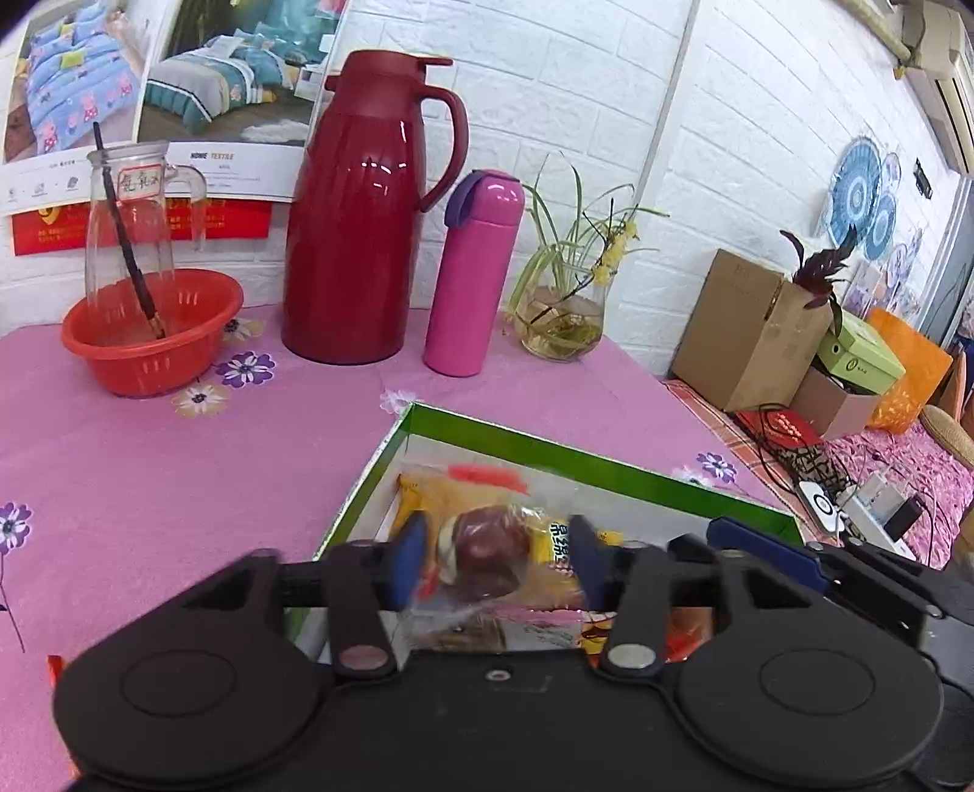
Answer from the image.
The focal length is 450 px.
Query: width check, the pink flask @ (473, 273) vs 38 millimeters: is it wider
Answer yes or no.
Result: Yes
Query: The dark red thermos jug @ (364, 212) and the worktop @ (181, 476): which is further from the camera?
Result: The dark red thermos jug
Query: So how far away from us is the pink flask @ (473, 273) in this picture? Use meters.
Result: 0.388 meters
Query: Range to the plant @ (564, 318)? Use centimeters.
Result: 50.9 centimeters
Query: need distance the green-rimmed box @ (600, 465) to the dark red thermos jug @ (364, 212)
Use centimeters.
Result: 28.6 centimeters
